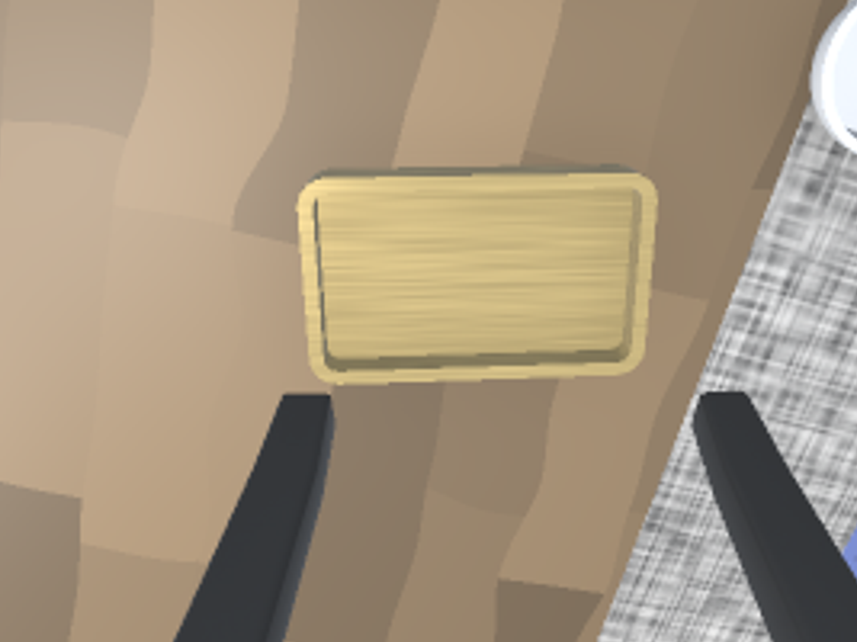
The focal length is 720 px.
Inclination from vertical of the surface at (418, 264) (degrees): 90
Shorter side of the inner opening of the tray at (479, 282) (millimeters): 59
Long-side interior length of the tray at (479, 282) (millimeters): 100
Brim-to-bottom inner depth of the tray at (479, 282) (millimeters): 10
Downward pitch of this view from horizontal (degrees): 67
